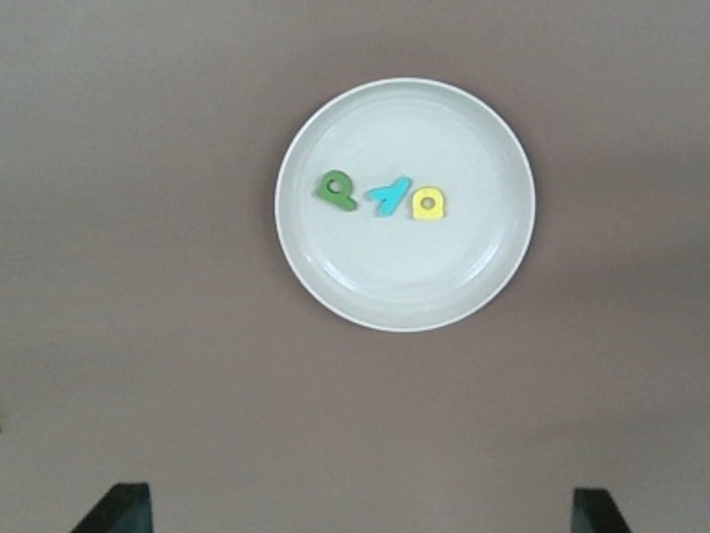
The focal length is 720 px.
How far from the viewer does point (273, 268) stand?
1.920ft

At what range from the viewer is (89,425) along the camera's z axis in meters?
0.636

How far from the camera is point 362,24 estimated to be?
524mm

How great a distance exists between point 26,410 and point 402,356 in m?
0.324

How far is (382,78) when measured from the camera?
1.757ft

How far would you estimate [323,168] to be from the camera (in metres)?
0.552

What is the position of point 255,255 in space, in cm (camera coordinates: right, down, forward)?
(-7.9, -0.9, 58.3)

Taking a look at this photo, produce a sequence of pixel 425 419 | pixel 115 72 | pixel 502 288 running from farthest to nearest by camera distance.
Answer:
pixel 425 419 → pixel 502 288 → pixel 115 72

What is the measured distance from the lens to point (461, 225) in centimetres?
56.4

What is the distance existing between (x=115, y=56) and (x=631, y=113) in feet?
1.291

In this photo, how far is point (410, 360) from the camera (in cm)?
60.6

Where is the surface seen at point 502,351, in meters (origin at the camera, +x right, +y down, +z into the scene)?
(0.125, 0.072, 0.599)

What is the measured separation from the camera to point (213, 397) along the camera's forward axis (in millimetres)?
624

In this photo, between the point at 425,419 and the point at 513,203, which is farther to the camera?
the point at 425,419

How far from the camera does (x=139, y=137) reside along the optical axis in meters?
0.557

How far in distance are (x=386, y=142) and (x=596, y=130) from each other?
0.539ft

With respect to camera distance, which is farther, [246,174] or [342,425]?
[342,425]

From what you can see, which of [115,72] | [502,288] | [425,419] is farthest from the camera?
[425,419]

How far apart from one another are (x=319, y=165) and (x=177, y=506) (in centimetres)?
33.8

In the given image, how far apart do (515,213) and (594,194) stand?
0.226 ft

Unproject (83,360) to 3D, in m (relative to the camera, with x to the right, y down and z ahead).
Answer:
(-0.225, 0.078, 0.618)

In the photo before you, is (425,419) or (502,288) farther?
(425,419)

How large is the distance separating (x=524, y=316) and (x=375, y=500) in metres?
0.218
